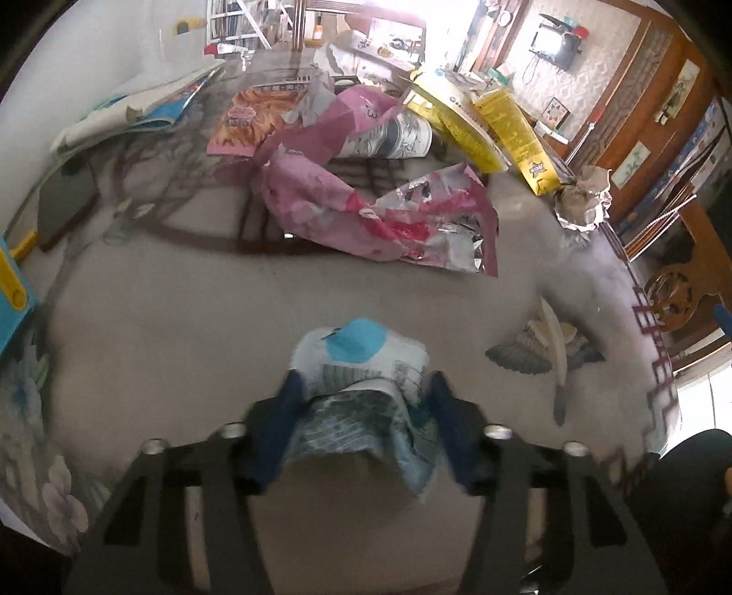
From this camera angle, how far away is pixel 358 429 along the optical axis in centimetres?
9.5

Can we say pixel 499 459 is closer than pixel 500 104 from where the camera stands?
Yes

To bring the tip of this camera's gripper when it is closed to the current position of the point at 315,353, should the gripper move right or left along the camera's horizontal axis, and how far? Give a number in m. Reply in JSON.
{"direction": "left", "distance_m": 0.018}

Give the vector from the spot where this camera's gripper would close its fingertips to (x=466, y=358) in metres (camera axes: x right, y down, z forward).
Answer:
(0.057, -0.007, 0.020)

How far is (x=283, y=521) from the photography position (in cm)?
9.5

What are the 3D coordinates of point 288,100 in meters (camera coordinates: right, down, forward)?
(-0.051, -0.138, 0.144)

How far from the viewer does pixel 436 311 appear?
0.529ft

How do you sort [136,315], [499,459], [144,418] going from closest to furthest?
1. [499,459]
2. [144,418]
3. [136,315]

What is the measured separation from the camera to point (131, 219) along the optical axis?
0.150 metres

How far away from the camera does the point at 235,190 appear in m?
0.178

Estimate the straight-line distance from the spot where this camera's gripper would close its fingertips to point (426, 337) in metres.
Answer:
0.044

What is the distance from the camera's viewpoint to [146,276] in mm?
134

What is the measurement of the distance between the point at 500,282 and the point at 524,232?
7.9 cm

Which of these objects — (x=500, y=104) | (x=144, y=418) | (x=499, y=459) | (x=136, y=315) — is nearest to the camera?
(x=499, y=459)

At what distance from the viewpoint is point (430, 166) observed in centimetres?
23.6

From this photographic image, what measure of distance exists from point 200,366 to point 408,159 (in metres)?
0.236

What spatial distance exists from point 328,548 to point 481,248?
0.187 m

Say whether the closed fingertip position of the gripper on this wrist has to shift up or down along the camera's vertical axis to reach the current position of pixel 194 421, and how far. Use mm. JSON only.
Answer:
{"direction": "down", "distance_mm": 19}

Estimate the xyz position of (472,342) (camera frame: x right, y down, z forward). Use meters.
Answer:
(0.063, 0.020, 0.156)

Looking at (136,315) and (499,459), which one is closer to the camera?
(499,459)

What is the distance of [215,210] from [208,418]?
13.5 cm

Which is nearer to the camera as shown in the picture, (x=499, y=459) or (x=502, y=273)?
(x=499, y=459)

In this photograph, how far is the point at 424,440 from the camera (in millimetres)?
95

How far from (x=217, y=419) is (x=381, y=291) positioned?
110 millimetres

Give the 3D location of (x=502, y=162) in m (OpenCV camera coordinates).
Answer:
(0.131, -0.140, 0.221)

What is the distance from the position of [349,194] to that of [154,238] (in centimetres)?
13.7

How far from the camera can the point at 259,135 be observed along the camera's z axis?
5.03 inches
